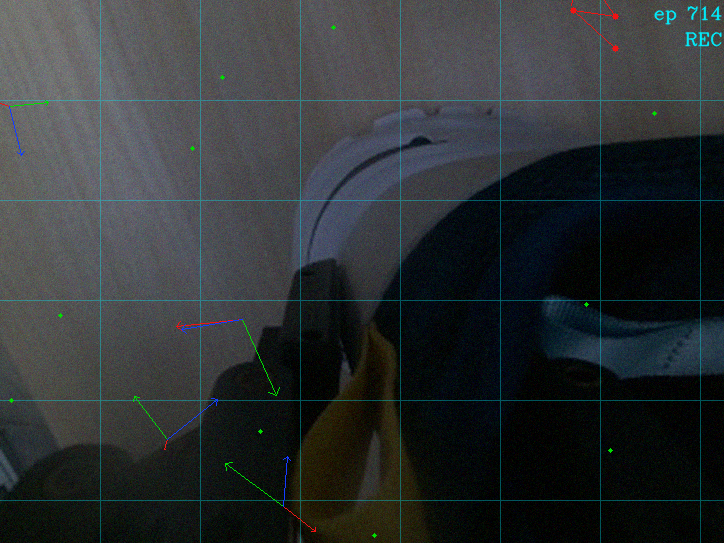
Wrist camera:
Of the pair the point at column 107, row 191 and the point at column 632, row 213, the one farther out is the point at column 107, row 191.
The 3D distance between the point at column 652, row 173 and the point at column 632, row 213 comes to 7 mm.
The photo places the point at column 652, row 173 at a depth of 76 mm.
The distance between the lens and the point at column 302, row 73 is 139 mm.
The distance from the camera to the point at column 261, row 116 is 143 mm.
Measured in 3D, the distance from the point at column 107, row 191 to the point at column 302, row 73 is 72 mm.
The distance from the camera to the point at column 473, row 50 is 135 mm.
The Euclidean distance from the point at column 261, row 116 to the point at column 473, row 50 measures 62 mm.
